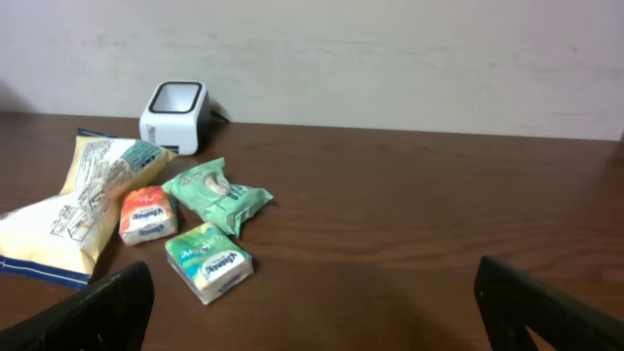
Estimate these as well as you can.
The distance between the lens and the spot at pixel (562, 102) is 22.2 inches.
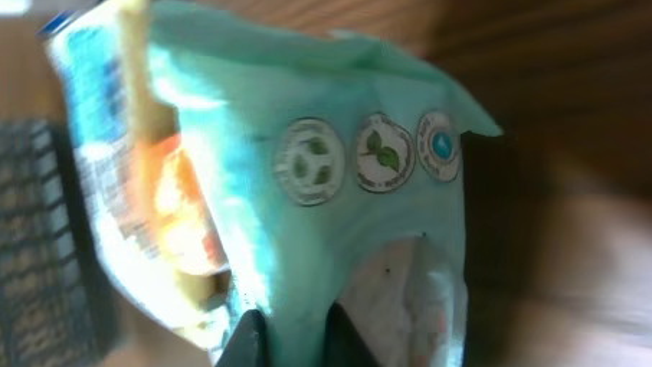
The distance between the lens and the spot at pixel (472, 76) is 4.6 inches.
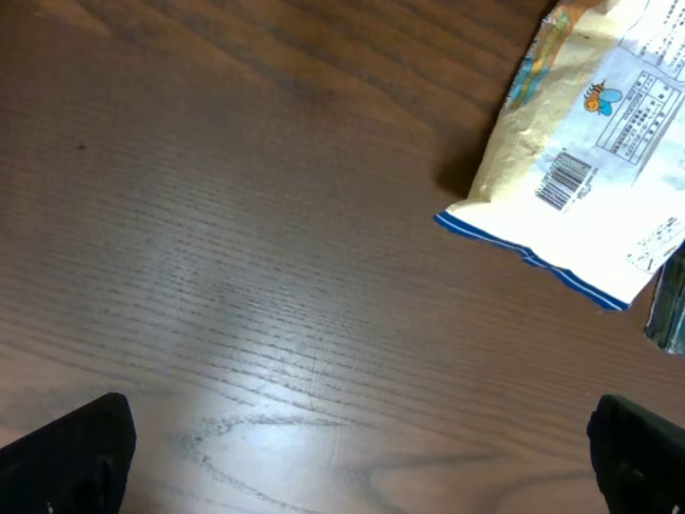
The distance between the lens and the spot at pixel (54, 349) is 10.4 inches.
